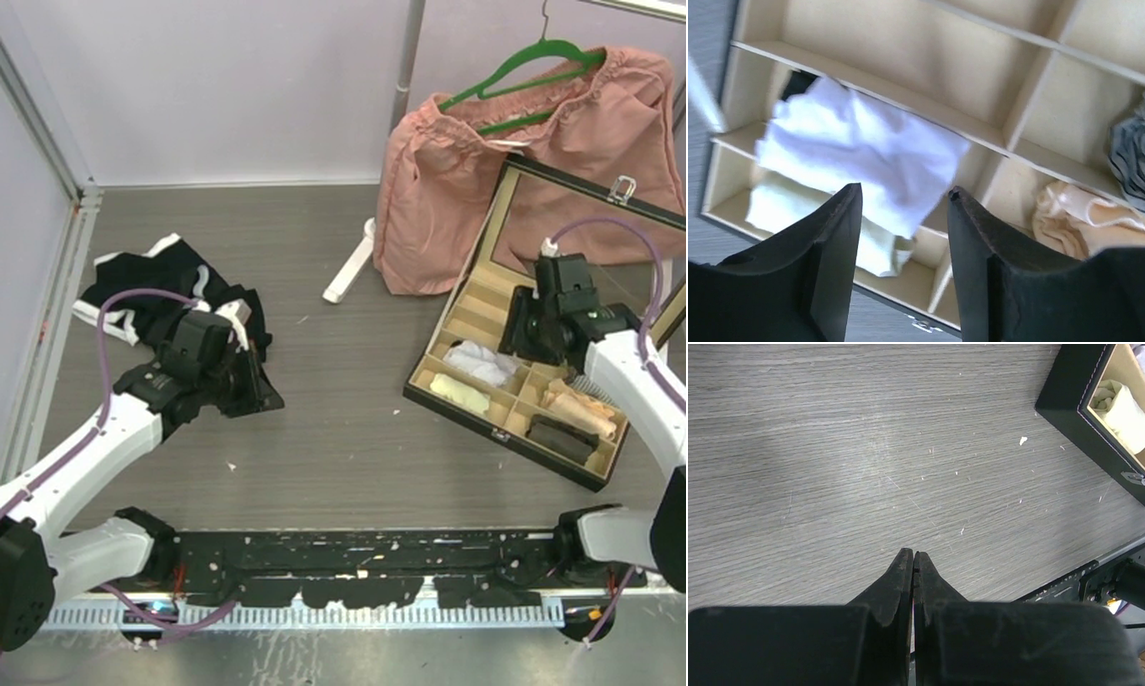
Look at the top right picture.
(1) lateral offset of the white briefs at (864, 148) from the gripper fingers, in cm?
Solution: left 2.1 cm
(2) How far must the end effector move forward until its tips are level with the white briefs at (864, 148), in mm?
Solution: 44 mm
